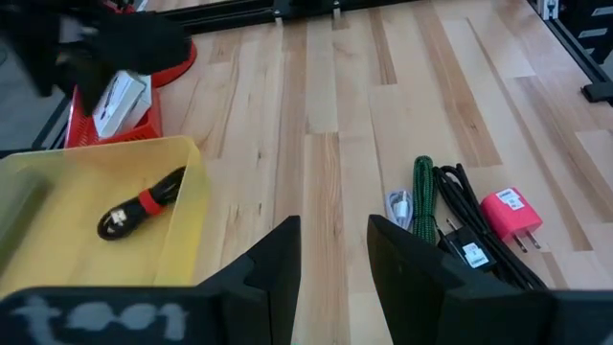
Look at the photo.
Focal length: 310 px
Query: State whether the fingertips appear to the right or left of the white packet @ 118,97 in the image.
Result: right
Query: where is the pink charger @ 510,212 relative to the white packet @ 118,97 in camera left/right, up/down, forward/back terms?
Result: right 42.4cm, then down 13.3cm, then back 11.7cm
